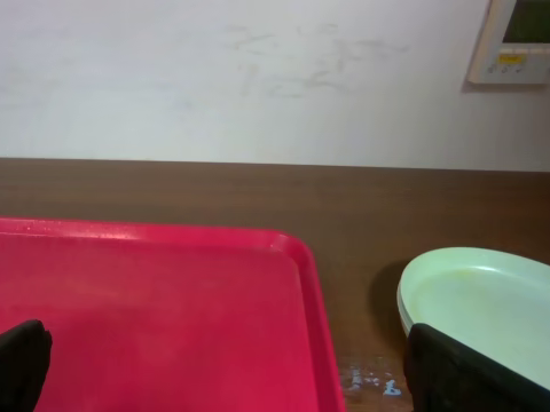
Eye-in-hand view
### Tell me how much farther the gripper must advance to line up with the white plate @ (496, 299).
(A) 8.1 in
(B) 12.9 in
(A)

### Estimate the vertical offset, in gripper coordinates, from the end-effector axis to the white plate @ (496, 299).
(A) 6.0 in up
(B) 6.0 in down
(B)

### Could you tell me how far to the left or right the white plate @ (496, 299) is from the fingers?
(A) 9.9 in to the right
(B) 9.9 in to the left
(A)

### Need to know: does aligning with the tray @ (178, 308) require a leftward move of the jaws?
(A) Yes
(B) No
(A)

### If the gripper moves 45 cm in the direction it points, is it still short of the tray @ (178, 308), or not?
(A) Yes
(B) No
(B)

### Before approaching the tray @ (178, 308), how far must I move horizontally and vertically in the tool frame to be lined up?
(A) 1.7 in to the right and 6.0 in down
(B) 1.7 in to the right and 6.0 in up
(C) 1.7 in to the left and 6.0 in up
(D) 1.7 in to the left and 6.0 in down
(D)

